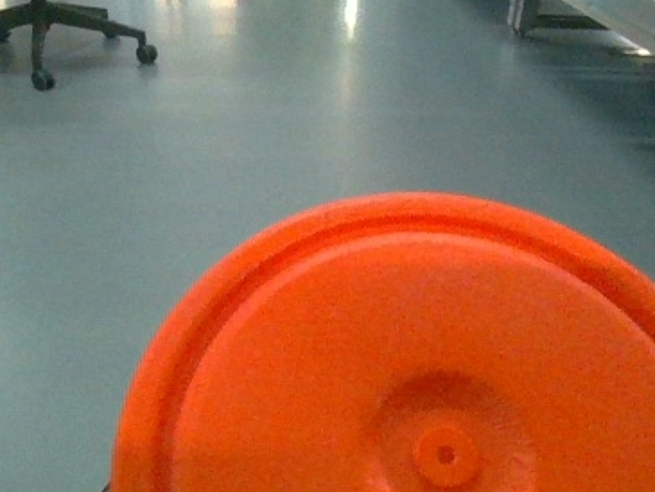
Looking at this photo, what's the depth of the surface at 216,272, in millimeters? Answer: About 68 mm.
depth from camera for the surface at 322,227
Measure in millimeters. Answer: About 68 mm.
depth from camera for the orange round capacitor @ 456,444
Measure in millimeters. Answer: About 66 mm.
